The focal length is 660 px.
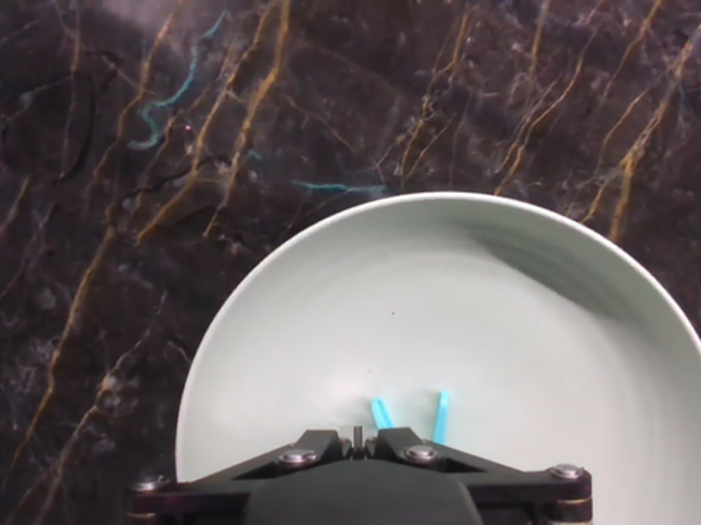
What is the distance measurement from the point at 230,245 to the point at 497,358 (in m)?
0.12

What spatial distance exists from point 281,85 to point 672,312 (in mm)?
165

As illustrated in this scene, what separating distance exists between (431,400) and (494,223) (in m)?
0.07

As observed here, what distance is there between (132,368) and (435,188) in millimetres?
145

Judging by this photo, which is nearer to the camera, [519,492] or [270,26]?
[519,492]

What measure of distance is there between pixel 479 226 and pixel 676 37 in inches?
3.97

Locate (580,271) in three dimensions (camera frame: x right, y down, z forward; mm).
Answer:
(84, 3, 238)

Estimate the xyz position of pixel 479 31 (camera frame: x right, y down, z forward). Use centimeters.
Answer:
(4.9, -8.7, 24.8)

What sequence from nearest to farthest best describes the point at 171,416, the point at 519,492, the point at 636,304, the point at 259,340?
the point at 519,492 < the point at 636,304 < the point at 259,340 < the point at 171,416

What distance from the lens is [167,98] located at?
0.863 feet

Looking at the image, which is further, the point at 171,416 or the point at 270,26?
the point at 171,416

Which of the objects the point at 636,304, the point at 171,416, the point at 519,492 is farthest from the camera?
the point at 171,416

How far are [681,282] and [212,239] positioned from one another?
18.2 centimetres

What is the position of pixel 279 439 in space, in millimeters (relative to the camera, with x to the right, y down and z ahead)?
(-28, 71, 268)

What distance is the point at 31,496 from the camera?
287 millimetres

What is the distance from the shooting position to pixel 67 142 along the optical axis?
0.884ft

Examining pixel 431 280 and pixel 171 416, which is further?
pixel 171 416

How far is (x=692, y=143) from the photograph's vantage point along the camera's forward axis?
0.24 m

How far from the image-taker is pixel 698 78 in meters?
0.24

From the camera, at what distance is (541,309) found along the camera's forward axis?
25.0cm

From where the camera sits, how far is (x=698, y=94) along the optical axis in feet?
0.79

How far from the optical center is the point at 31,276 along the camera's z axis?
277mm

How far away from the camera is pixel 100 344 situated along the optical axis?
0.28m
